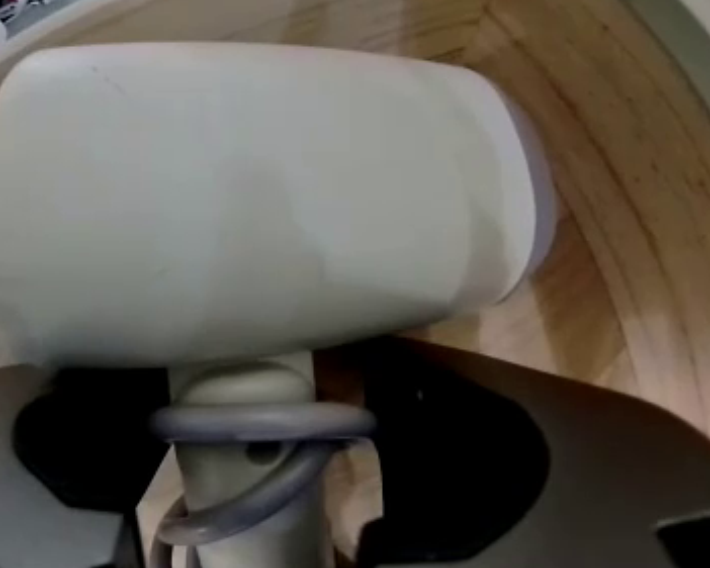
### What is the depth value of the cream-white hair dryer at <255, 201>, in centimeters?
Roughly 5.2 centimeters.

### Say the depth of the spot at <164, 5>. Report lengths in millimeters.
Roughly 44 millimeters.

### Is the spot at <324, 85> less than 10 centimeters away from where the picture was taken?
Yes.

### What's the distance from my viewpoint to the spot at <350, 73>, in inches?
Roughly 2.4 inches.

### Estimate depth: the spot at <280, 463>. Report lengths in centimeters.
Roughly 7.7 centimeters.

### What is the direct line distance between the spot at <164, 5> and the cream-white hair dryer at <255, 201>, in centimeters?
Roughly 5.9 centimeters.

